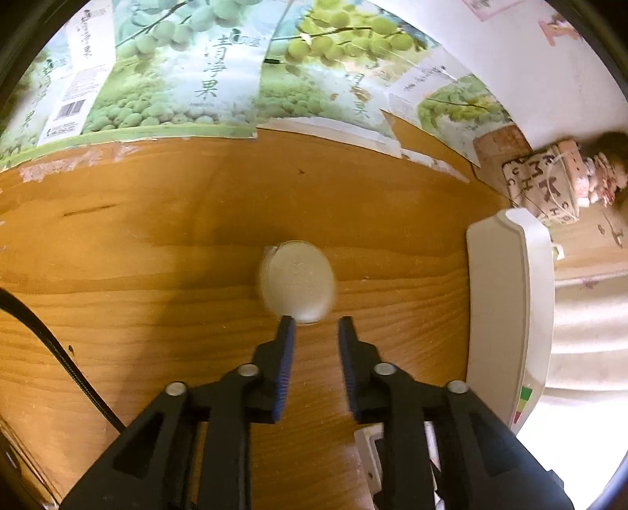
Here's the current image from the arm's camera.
Work out how far pixel (x=297, y=173) is from the camera's viewpoint. (Unit: meters) Answer in JSON. -> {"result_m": 0.17}
Depth estimate for pixel (x=166, y=249), please. (Unit: meters) Answer in JSON. -> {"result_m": 0.13}
Give the depth of pixel (x=243, y=141) relative to the camera. (Unit: meters) Answer in JSON. -> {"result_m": 0.16}
Does pixel (x=435, y=307) or pixel (x=285, y=98) sit farther from the camera? Answer in JSON. -> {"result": "pixel (x=435, y=307)"}
How long would a straight line from pixel (x=285, y=98) to pixel (x=166, y=249) be, in meters? Answer in JSON. -> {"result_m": 0.16}
